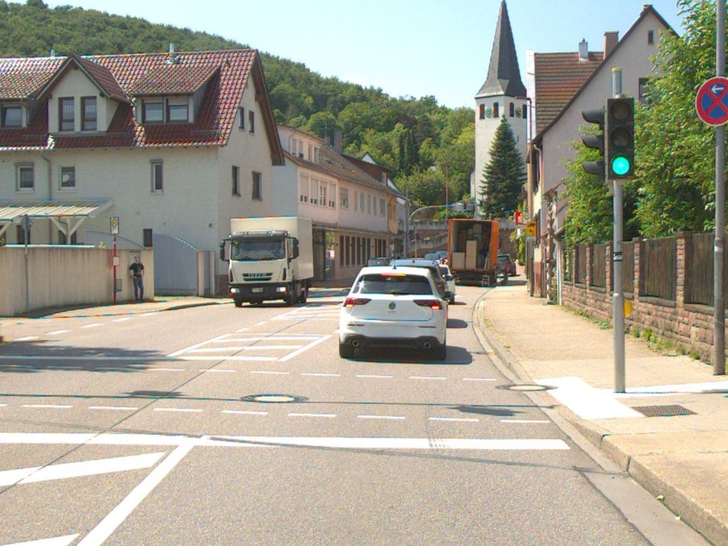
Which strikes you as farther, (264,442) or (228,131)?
(228,131)

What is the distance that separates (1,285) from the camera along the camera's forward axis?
33.8 meters

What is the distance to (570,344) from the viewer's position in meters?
19.4

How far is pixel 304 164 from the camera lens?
66.4 meters

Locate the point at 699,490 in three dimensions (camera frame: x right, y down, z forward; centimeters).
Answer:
(212, 131, 681)

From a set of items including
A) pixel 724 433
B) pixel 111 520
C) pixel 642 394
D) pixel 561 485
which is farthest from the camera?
pixel 642 394

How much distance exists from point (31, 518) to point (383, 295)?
10858 millimetres

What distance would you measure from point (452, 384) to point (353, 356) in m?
3.89

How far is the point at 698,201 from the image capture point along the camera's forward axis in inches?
775

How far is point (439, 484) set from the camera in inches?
298

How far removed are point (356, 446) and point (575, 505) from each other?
242 cm

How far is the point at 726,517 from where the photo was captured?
20.0ft

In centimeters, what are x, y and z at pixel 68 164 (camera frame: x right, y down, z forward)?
(-1427, -500, 5288)

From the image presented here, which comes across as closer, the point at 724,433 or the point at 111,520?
the point at 111,520

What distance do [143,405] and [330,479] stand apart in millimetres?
4323

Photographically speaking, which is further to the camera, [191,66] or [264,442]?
[191,66]

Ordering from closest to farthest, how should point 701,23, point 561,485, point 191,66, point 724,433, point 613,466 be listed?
point 561,485 → point 613,466 → point 724,433 → point 701,23 → point 191,66

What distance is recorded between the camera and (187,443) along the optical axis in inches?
360

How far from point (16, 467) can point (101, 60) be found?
5158cm

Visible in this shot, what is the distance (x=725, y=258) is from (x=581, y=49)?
187 ft

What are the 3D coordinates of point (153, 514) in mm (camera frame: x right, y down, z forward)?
(-1275, 1395, 6617)

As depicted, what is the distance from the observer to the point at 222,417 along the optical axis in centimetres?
1069

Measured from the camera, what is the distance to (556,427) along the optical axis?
400 inches
